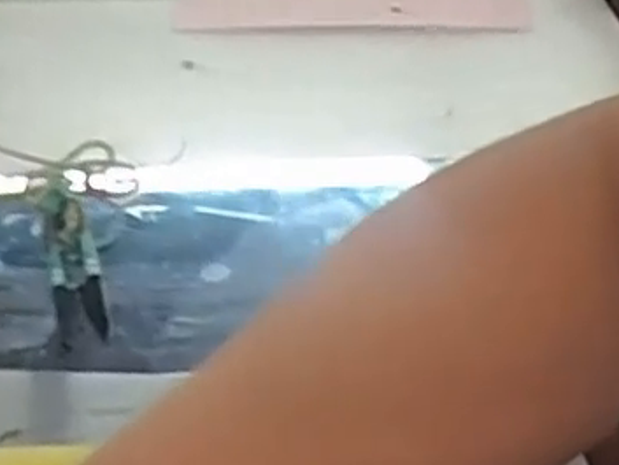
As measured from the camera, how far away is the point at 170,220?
0.520 metres

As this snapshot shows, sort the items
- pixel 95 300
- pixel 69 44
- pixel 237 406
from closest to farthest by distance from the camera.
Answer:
1. pixel 237 406
2. pixel 95 300
3. pixel 69 44

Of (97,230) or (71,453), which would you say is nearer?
(71,453)

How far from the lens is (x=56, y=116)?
0.659 metres

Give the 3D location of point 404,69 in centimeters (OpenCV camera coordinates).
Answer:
(6.0, -10.4, 67.0)

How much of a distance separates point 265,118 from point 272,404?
1.268 ft

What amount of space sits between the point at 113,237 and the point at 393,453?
25.5 centimetres

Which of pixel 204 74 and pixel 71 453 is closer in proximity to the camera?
pixel 71 453

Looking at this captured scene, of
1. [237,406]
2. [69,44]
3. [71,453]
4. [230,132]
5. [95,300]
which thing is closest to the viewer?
[237,406]

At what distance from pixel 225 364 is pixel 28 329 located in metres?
0.192

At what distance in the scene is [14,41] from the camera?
71.0 centimetres

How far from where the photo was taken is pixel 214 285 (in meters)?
0.477

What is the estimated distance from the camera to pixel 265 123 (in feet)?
2.126

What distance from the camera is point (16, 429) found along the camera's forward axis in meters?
0.406

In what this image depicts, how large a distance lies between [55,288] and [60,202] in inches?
2.45

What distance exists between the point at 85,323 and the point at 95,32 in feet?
1.139

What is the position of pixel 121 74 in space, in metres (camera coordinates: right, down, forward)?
(-0.125, -0.105, 0.701)

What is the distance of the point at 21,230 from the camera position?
1.672 feet

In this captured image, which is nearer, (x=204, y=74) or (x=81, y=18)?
(x=204, y=74)

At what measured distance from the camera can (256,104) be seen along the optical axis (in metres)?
0.653

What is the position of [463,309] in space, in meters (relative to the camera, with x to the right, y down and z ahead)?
(0.046, 0.023, 0.317)

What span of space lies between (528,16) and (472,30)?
44mm

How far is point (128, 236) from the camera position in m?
0.510
